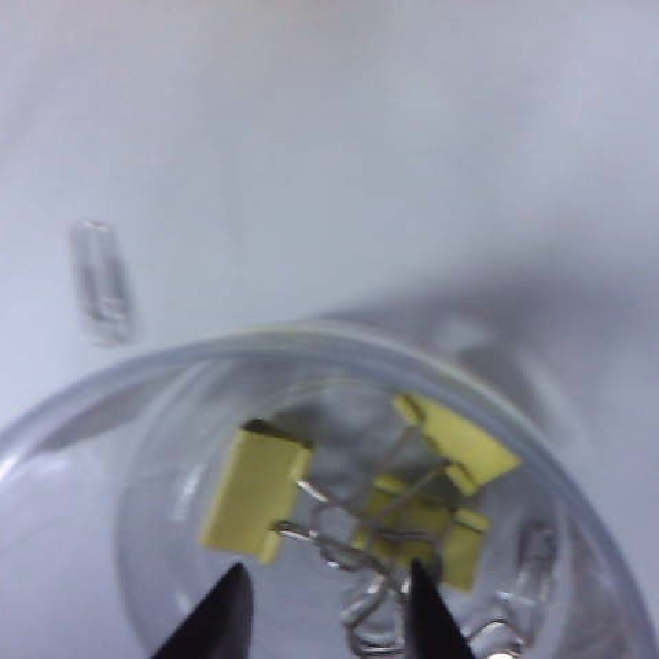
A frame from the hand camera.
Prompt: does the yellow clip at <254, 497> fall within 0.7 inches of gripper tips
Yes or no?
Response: no

